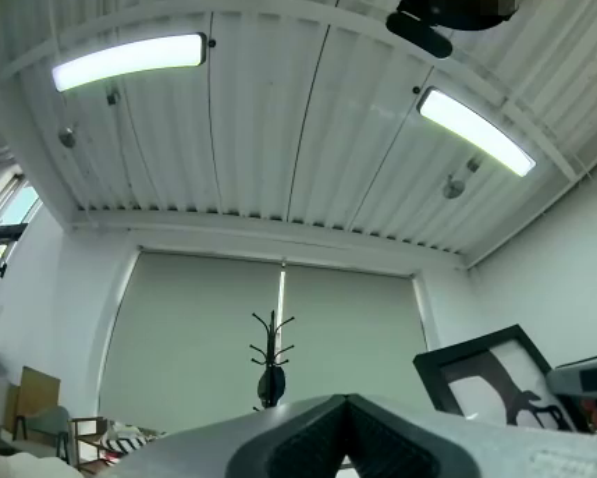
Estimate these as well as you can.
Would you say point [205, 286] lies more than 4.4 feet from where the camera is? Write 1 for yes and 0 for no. 1
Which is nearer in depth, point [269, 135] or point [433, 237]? Point [269, 135].
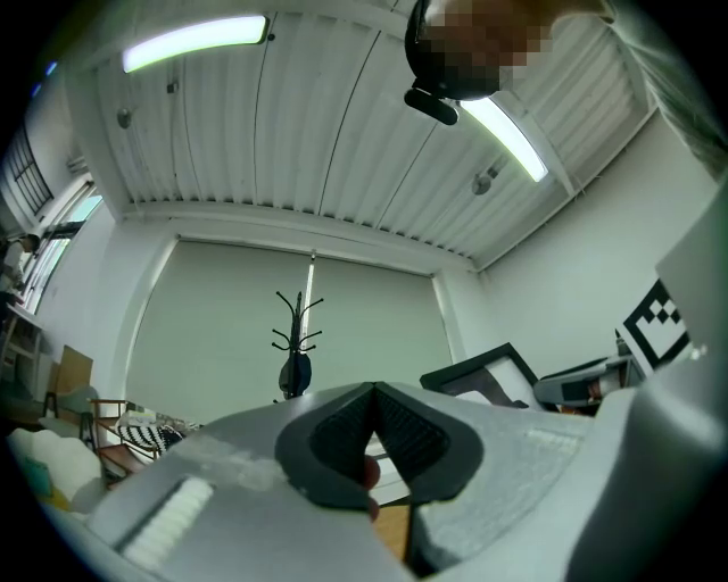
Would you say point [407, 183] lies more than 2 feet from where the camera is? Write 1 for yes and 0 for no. 1
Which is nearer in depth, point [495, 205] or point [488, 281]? Point [495, 205].
